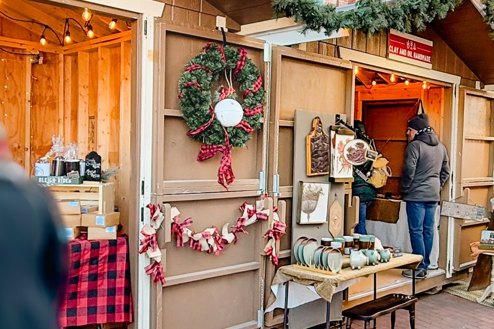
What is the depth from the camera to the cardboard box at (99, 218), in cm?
451.2
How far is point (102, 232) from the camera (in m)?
4.473
